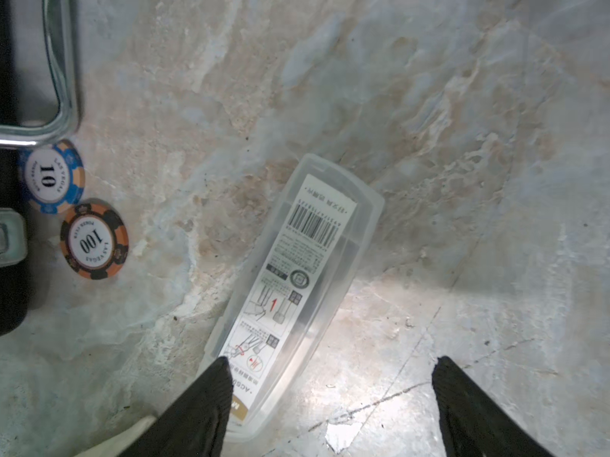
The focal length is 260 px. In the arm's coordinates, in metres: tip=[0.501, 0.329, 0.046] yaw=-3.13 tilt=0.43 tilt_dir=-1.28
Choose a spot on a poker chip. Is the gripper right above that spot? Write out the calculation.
Poker chip: at (93, 234)
Going straight down, the gripper lands at: (336, 329)
Error right in the picture ≈ -0.137 m
Error up in the picture ≈ 0.043 m
Picture right, in the arm's axes = (cos(yaw), sin(yaw)) = (cos(-3.13), sin(-3.13)) = (-1.000, -0.012)
Picture up, in the arm's axes = (-sin(yaw), cos(yaw)) = (0.012, -1.000)
Move = error right · picture right + error up · picture up = -0.137 · (-1.000, -0.012) + 0.043 · (0.012, -1.000) = (0.138, -0.041) m
New position = tip + move = (0.501, 0.329) + (0.138, -0.041) = (0.639, 0.288) m
Length of the move = √(0.138² + (-0.041)²) = 0.144 m
Lined up (within 0.02 m)? 0.144 ≥ 0.02, so no
